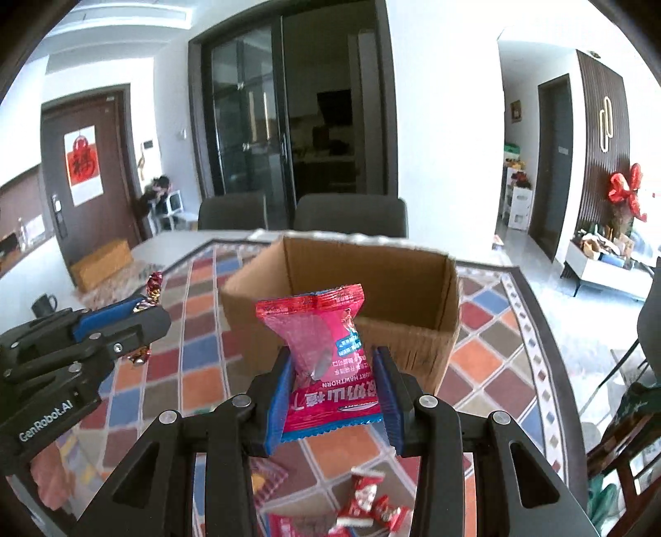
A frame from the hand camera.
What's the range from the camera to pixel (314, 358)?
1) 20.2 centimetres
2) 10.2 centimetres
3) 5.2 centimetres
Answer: 2)
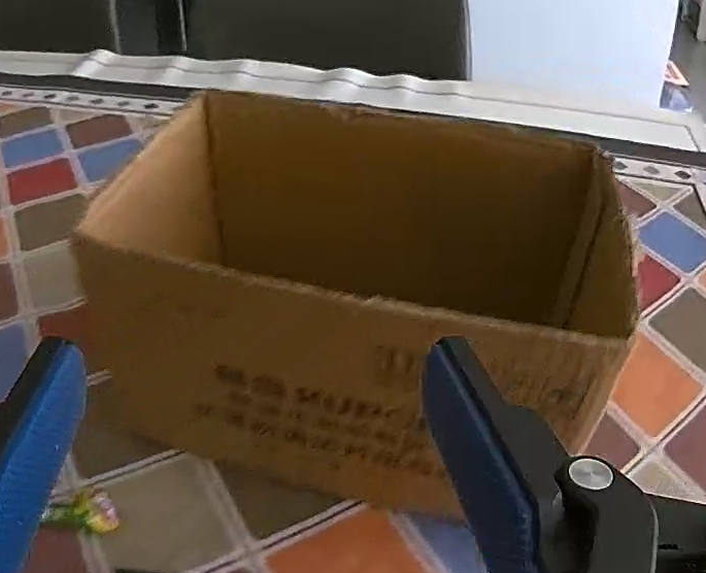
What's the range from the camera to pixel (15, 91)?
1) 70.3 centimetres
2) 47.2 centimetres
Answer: 1)
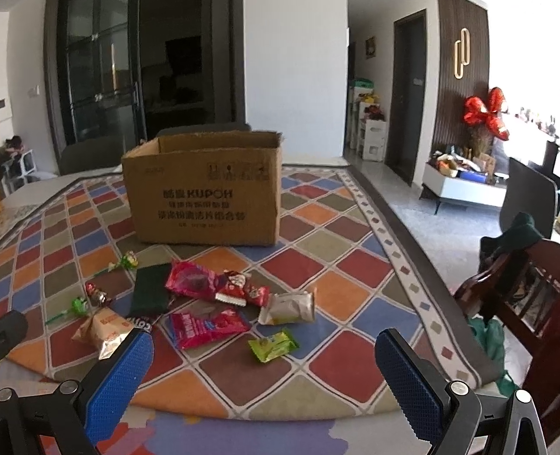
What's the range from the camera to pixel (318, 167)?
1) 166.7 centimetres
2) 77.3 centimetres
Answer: 2)
